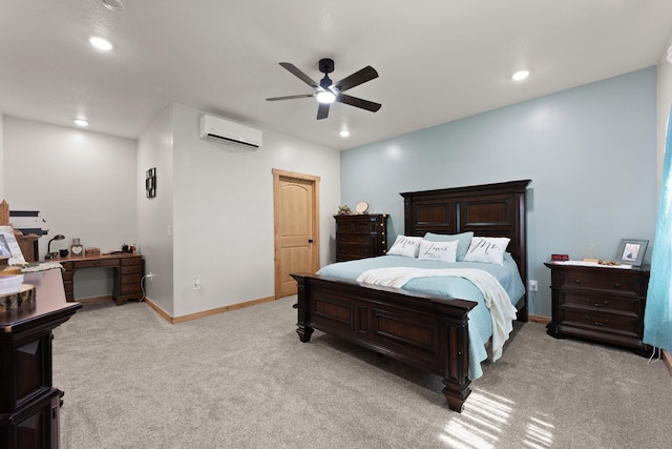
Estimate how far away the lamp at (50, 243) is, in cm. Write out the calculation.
Edges: (63, 234), (45, 257)
True size: about 43.0 cm
Size in pixels = sqrt((63 - 45)^2 + (257 - 234)^2) = 29 px
Focal length: about 290 px
Distance from the camera = focal length * true size / size in pixels = 290 * 43.0 / 29 = 430.0 cm
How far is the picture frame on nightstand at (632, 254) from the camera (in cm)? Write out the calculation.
Edges: (617, 252), (645, 252)
True size: about 27.7 cm
Size in pixels = 645 - 617 = 28 px
Distance from the camera = focal length * true size / size in pixels = 290 * 27.7 / 28 = 286.9 cm
